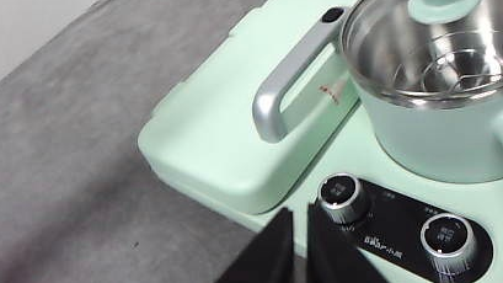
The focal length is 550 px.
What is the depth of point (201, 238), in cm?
51.4
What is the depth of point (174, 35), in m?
0.81
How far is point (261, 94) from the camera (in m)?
0.43
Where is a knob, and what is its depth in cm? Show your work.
Pixel: (448, 234)
Edges: (438, 214), (459, 272)
Span in the image = sqrt((459 - 438)**2 + (272 - 214)**2) = 62 px
Real span ~ 3.7 cm
Distance from the camera = focal length * real span / span in the image = 550 * 3.7 / 62 = 32.8 cm
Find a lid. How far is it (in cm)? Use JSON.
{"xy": [406, 47], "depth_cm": 42.4}
